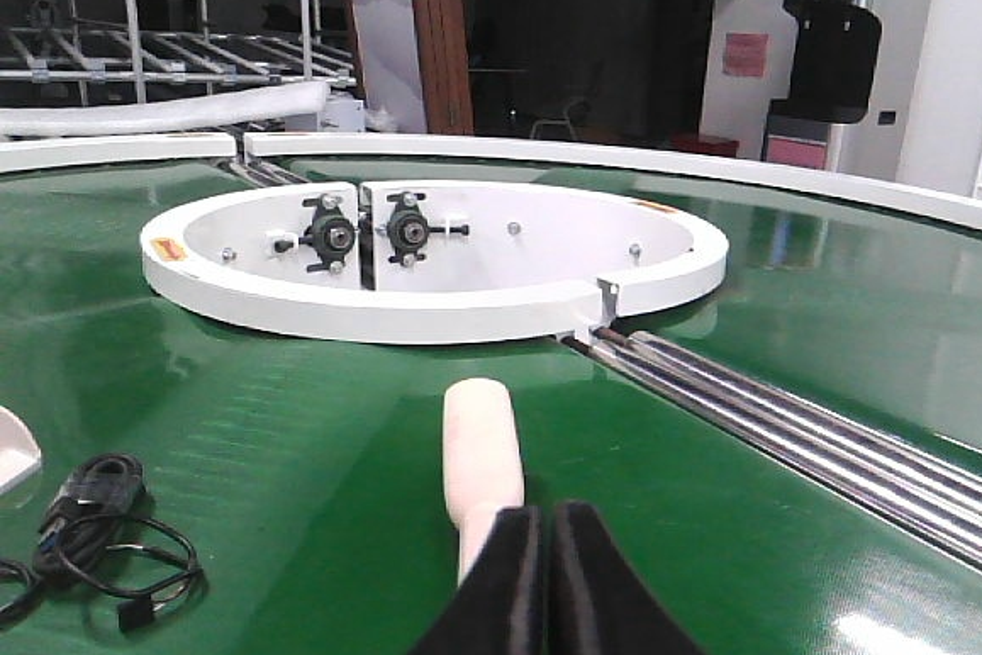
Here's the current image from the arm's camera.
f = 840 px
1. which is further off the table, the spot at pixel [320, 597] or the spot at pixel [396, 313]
the spot at pixel [396, 313]
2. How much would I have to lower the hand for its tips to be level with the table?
18.3 cm
